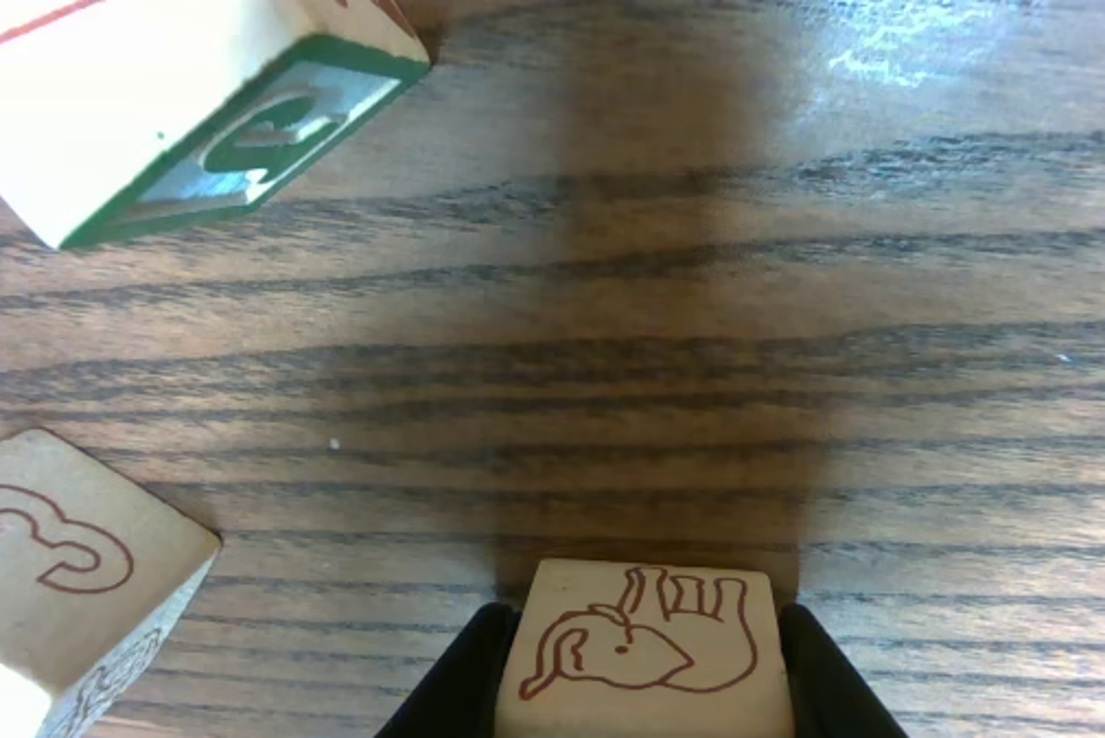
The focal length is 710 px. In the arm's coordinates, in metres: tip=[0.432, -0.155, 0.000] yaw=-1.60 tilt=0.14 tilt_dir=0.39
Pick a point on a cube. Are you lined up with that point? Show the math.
Cube: at (138, 112)
Going straight down, the gripper lands at: (621, 622)
Gap right in the image ≈ -0.034 m
Gap up in the image ≈ 0.065 m
Image right, in the arm's axes = (cos(yaw), sin(yaw)) = (cos(-1.60), sin(-1.60)) = (-0.029, -1.000)
Image up, in the arm's axes = (-sin(yaw), cos(yaw)) = (1.000, -0.029)
Move = gap right * image right + gap up * image up = -0.034 * (-0.029, -1.000) + 0.065 * (1.000, -0.029) = (0.066, 0.032) m
Target = tip + move = (0.432, -0.155) + (0.066, 0.032) = (0.498, -0.123) m
Length of the move = sqrt(0.066^2 + 0.032^2) = 0.073 m
Lined up (within 0.02 m)? 0.073 >= 0.02, so no
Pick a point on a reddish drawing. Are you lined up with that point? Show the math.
Reddish drawing: at (670, 638)
Going straight down, the gripper lands at: (621, 622)
Gap right in the image ≈ 0.007 m
Gap up in the image ≈ 0.011 m (as if seen from straight overhead; perspective puts the point's pixel below the landing spot)
Image right, in the arm's axes = (cos(yaw), sin(yaw)) = (cos(-1.60), sin(-1.60)) = (-0.029, -1.000)
Image up, in the arm's axes = (-sin(yaw), cos(yaw)) = (1.000, -0.029)
Move = gap right * image right + gap up * image up = 0.007 * (-0.029, -1.000) + 0.011 * (1.000, -0.029) = (0.011, -0.007) m
Target = tip + move = (0.432, -0.155) + (0.011, -0.007) = (0.443, -0.162) m
Length of the move = sqrt(0.011^2 + (-0.007)^2) = 0.013 m
Lined up (within 0.02 m)? 0.013 < 0.02, so yes
